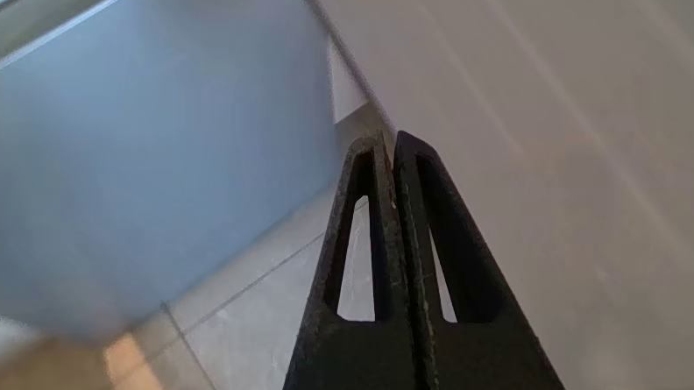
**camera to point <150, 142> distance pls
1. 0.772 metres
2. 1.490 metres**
1

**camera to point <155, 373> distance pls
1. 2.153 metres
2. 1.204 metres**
2

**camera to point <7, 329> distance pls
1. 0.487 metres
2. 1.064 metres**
2

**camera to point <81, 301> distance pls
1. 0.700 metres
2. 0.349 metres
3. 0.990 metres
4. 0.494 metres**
3

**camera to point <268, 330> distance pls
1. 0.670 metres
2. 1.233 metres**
2

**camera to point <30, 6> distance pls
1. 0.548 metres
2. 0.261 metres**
1

